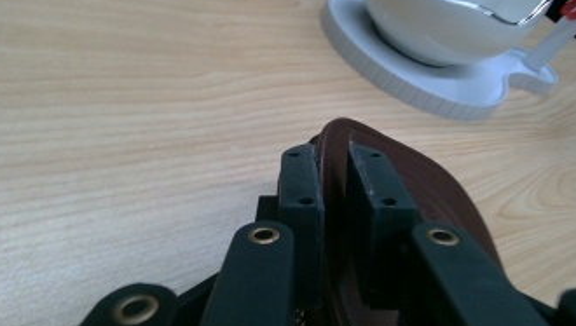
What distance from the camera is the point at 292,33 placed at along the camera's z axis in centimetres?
27.5

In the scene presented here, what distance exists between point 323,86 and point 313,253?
180 mm

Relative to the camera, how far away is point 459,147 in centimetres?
25.5

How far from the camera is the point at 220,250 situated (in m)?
0.15

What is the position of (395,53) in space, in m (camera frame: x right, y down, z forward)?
(0.081, -0.083, 0.283)

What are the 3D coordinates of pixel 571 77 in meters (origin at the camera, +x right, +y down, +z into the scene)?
(0.340, -0.102, 0.443)

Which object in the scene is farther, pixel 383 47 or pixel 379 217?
pixel 383 47

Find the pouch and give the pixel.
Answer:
(438, 189)

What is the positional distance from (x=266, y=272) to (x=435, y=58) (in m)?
0.26

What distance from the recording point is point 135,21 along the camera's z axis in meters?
0.22

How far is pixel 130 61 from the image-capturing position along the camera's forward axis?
7.75 inches

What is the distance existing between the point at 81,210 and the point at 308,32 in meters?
0.21

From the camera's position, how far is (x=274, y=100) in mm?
219

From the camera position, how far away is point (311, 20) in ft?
0.99

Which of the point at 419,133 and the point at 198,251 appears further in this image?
the point at 419,133

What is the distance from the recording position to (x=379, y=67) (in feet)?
0.86

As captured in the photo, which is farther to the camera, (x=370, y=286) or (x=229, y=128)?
(x=229, y=128)

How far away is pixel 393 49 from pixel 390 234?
0.788ft
